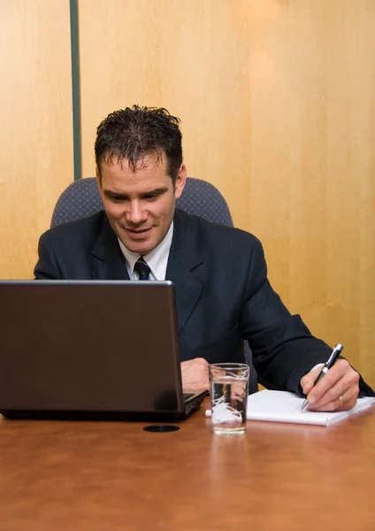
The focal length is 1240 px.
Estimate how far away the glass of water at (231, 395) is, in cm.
225.8
